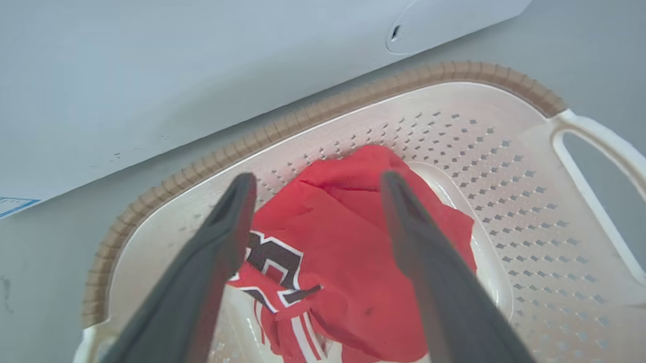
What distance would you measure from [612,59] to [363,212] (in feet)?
1.123

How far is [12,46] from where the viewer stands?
14.8 centimetres

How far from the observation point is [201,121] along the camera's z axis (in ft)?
0.977

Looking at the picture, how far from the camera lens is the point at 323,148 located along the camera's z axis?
0.228 metres

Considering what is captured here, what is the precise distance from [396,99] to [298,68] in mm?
101

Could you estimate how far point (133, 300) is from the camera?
18.1 cm

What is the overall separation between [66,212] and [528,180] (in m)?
0.482

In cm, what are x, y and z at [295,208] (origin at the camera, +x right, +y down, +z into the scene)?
(-2.0, 2.0, 23.6)

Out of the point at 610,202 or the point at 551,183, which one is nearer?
the point at 551,183

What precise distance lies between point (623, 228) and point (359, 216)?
0.277m

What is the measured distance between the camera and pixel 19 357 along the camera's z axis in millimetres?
354

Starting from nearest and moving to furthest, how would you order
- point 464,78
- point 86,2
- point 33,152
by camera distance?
point 86,2, point 464,78, point 33,152

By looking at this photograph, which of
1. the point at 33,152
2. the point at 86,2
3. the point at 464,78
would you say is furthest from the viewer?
the point at 33,152

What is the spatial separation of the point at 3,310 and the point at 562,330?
1.901 feet

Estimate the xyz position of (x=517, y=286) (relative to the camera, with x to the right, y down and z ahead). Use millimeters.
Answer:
(178, 97, 293)

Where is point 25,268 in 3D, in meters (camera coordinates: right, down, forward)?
(-0.354, 0.104, 0.370)

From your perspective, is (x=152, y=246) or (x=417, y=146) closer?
(x=152, y=246)

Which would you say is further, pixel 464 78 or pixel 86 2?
pixel 464 78

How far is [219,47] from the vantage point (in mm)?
203

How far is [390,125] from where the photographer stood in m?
0.230

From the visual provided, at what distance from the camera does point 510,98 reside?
203 mm

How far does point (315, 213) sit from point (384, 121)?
81 millimetres

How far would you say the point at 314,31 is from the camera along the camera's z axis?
21.9 centimetres
